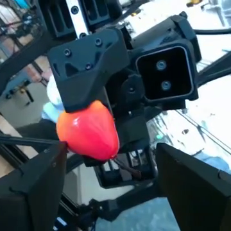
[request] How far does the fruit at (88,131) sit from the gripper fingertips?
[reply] 0.7 inches
